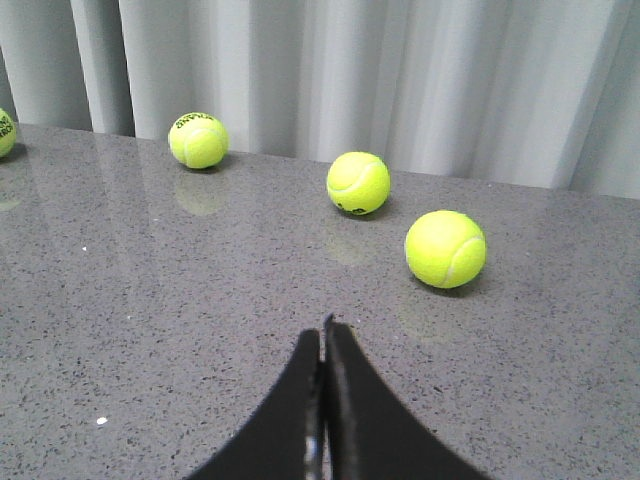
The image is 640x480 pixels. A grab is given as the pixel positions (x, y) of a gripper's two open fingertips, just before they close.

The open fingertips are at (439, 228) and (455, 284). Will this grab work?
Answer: Yes

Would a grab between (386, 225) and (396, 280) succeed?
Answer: No

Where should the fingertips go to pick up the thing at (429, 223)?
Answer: [[396, 238], [487, 273]]

